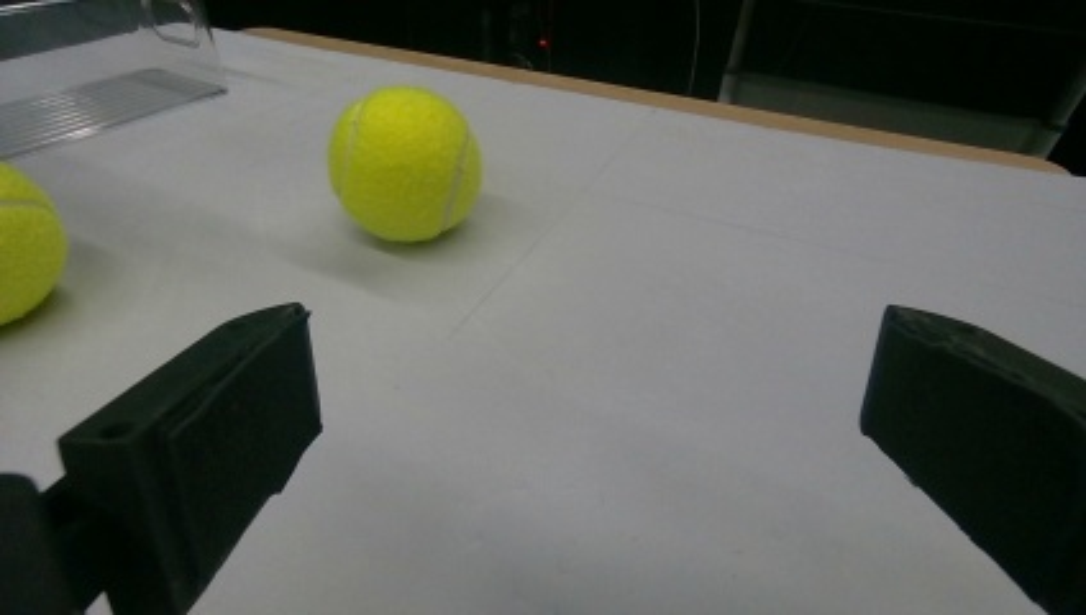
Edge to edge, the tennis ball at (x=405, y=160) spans 6.2 centimetres.
